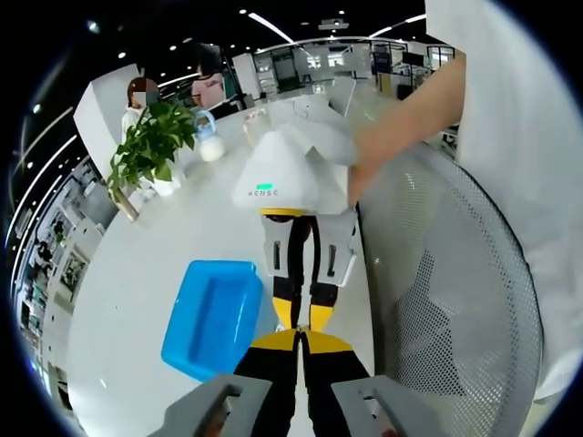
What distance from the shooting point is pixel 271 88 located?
4.24 metres

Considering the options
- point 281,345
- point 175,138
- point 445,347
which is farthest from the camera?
point 175,138

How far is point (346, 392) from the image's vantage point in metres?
0.05

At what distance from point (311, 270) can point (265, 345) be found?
20.4 cm

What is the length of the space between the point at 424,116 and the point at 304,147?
178 millimetres

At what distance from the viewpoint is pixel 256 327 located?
0.788 ft

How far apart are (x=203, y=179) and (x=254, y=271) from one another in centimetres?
47.7

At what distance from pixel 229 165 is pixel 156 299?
1.541 ft

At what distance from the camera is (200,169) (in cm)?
62.8

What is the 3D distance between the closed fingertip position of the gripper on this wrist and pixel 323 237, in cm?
7.3

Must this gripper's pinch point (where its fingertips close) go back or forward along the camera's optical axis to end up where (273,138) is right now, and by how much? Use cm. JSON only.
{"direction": "back", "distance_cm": 1.9}

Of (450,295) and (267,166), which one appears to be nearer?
(267,166)

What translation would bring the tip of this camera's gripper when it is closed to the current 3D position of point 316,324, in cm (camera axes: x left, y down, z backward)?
(-0.9, 2.6, -5.5)

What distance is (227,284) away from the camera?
29.0 cm

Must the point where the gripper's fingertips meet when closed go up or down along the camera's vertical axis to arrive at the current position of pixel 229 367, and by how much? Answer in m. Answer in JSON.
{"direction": "down", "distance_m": 0.083}

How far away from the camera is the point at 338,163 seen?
0.10 metres

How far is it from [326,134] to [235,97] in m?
1.96

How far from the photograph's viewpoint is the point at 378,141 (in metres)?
0.17

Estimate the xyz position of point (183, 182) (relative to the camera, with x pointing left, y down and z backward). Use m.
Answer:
(0.446, -0.202, -0.597)

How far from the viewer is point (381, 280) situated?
26.3cm

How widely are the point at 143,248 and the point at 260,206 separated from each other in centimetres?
53.4

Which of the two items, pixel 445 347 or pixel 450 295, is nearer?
pixel 445 347

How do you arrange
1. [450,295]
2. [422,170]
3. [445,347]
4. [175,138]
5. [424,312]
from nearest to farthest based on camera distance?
[445,347] < [450,295] < [424,312] < [422,170] < [175,138]

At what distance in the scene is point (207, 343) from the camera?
0.751ft

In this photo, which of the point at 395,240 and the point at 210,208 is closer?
the point at 395,240

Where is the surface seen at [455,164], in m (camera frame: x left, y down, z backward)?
(-0.178, -0.084, -0.160)

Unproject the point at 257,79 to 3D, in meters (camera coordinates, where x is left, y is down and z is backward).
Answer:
(1.304, -4.466, -3.998)
